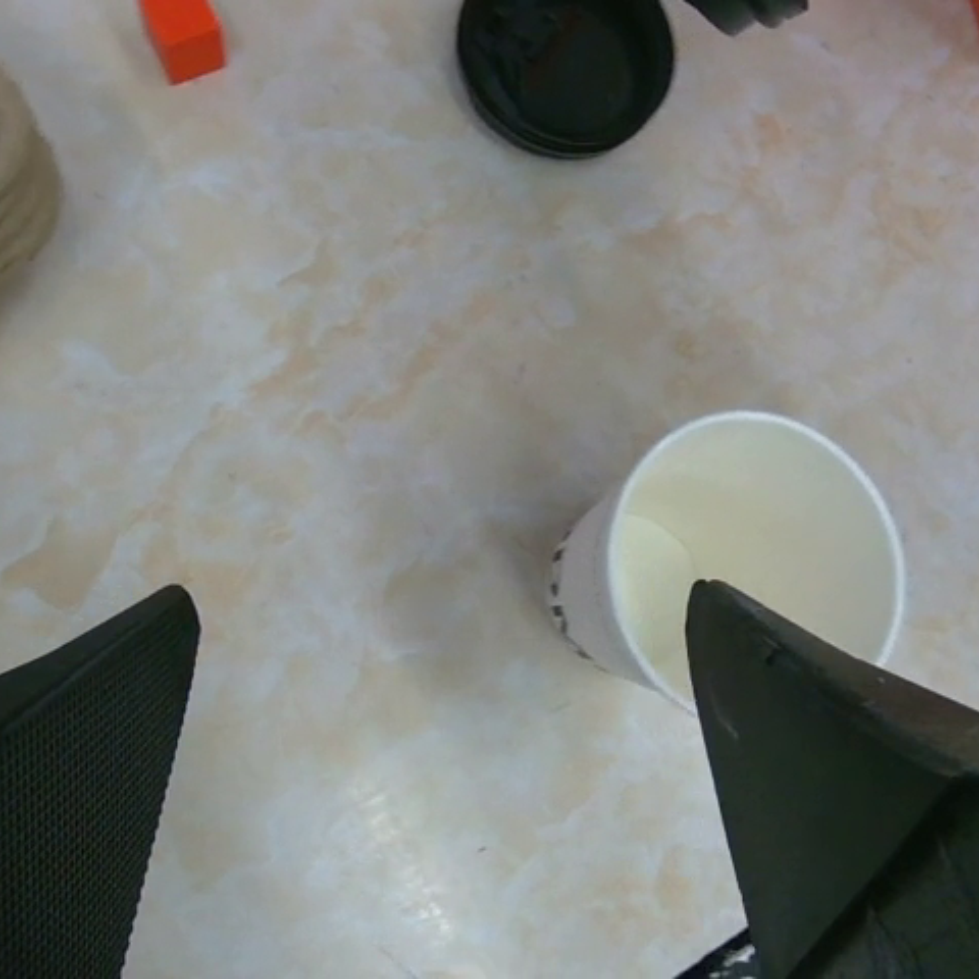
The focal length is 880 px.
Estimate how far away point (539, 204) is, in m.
0.372
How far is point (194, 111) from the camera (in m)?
0.356
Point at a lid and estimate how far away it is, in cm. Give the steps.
Pixel: (568, 60)
Edge pixels: (464, 79), (670, 79)
Size in pixels = 670 - 464 = 206 px
True size ≈ 8.7 cm
Depth = focal length · true size / size in pixels = 880 · 8.7 / 206 = 37.2 cm
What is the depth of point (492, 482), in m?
0.349
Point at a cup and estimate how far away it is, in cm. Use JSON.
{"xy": [747, 508], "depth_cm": 29.5}
